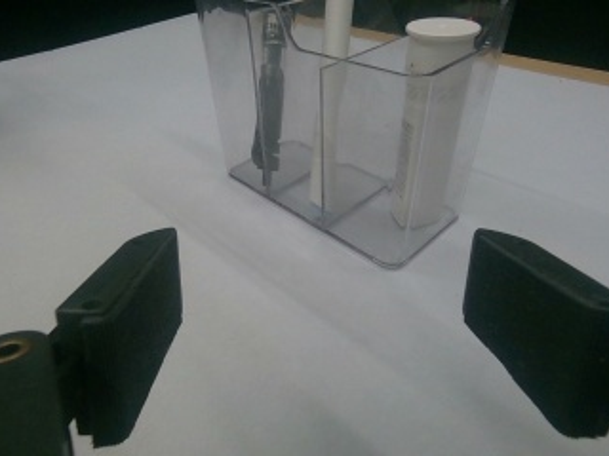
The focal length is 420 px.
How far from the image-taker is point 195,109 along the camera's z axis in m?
0.34

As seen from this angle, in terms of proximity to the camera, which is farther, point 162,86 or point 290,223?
point 162,86

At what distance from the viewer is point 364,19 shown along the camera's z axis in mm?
197

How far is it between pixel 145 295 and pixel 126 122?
0.936 feet

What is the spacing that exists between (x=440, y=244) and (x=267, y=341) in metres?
0.10

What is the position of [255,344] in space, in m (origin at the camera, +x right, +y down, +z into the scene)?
(-0.019, 0.045, 0.157)

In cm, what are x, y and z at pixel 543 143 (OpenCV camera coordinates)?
(15.1, -5.4, 27.1)

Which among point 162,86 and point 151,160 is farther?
point 162,86

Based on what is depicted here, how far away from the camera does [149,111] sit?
1.096 feet

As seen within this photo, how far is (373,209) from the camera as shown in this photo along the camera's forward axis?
6.78 inches

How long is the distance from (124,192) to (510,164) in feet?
0.76

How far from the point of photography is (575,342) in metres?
0.06

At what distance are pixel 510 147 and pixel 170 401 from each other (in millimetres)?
244

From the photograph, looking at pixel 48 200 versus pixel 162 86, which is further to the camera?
pixel 162 86

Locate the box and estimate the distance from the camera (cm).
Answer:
(351, 122), 15.7 cm

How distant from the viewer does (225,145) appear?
0.23m

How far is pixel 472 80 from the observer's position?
153mm

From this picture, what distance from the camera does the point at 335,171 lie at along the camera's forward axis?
177 millimetres
